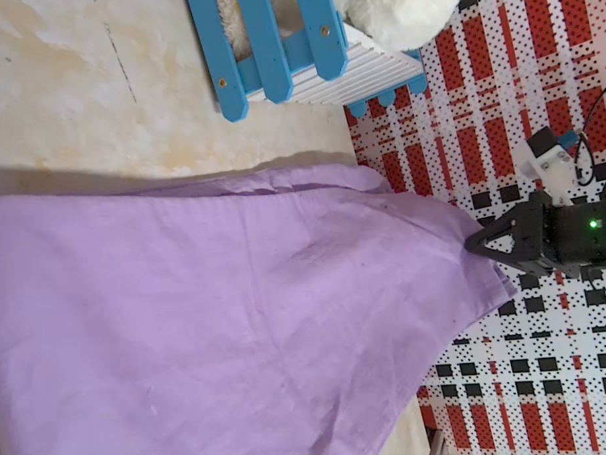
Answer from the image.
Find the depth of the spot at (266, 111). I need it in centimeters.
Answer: I'd estimate 38.9 cm.
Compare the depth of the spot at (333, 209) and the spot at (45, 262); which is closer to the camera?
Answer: I'd say the spot at (45, 262).
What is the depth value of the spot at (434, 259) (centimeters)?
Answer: 46.5 cm.
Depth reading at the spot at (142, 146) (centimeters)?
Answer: Somewhere near 25.4 cm.
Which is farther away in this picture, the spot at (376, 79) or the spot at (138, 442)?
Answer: That would be the spot at (376, 79).
